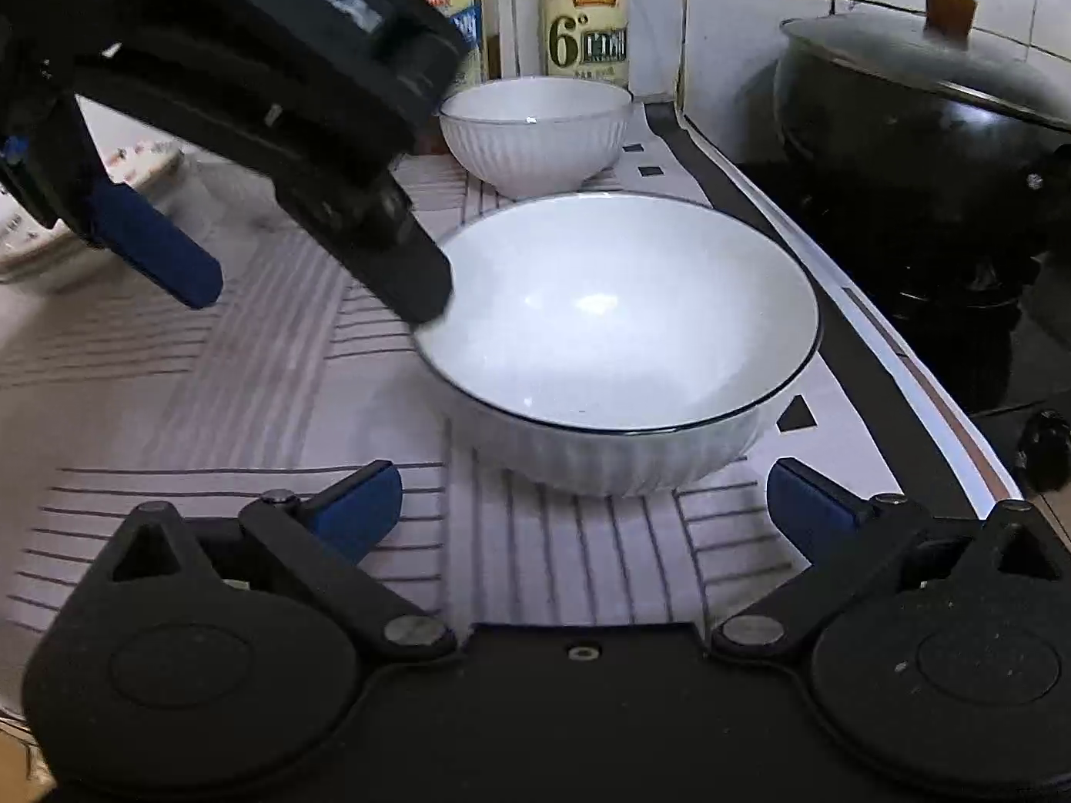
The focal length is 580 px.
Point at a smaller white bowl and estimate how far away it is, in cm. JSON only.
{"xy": [533, 137], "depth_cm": 27.8}
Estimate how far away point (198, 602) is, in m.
0.052
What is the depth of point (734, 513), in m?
0.155
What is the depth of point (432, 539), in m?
0.156
